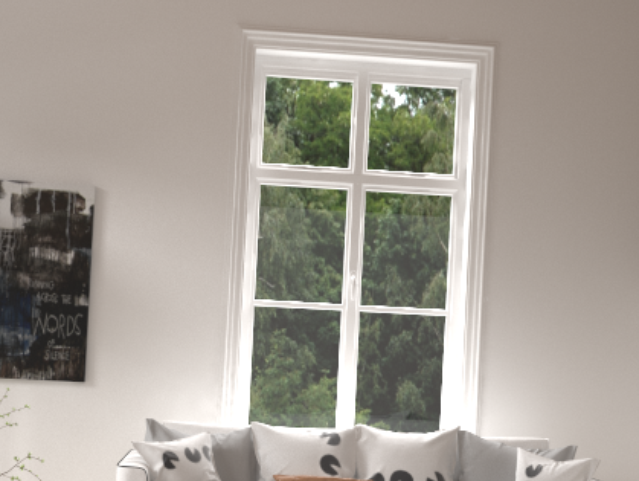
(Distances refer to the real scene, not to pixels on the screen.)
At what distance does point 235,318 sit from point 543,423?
1545 millimetres

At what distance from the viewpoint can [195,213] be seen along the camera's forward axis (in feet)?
20.8

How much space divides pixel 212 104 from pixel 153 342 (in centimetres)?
115

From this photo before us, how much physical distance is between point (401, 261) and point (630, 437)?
4.54 ft

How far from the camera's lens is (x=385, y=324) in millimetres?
6569

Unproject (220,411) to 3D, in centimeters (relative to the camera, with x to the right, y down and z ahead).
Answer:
(-46, 80, 626)

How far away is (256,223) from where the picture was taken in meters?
6.55

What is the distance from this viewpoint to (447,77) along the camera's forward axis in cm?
665

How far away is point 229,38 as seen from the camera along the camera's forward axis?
6.42 metres

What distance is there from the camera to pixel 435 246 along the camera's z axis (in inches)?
260

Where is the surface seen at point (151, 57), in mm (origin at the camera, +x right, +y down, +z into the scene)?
(-781, -848, 6385)

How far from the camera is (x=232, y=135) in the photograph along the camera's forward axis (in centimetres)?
637

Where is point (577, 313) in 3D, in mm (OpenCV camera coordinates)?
(1230, 350, 6429)

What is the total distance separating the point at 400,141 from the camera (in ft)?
21.8

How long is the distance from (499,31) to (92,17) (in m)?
1.92

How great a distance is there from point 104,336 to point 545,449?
2.09 meters

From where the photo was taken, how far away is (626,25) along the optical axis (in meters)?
6.56

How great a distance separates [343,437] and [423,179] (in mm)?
1511
